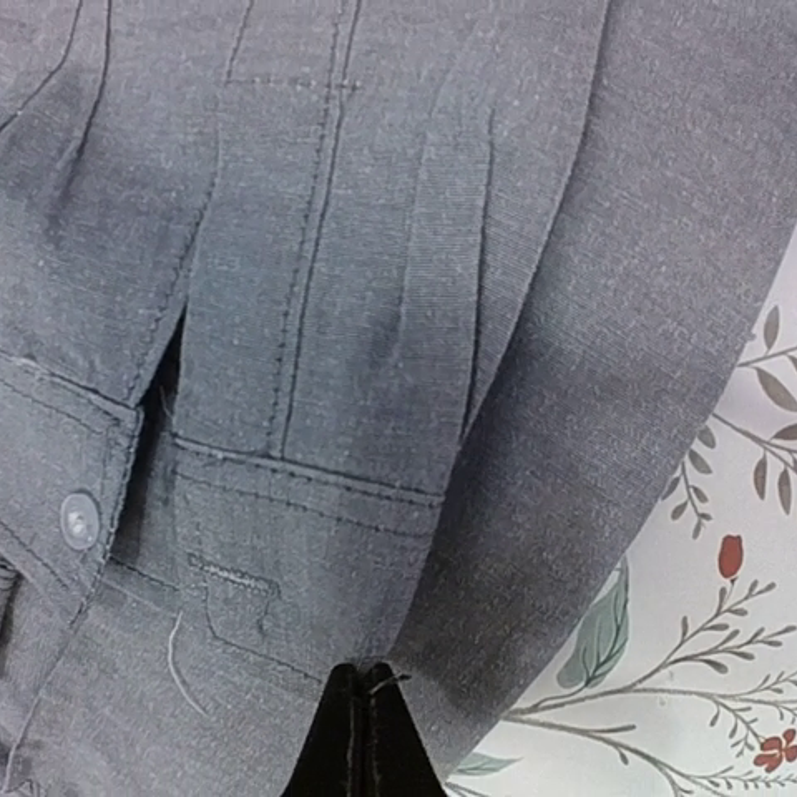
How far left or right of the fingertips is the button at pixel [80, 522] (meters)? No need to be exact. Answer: left by 0.06
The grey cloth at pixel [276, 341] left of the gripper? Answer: Yes.
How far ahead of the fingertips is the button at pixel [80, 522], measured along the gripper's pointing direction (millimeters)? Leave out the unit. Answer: 24
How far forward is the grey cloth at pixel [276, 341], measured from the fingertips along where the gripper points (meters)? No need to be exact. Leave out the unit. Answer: 0.03
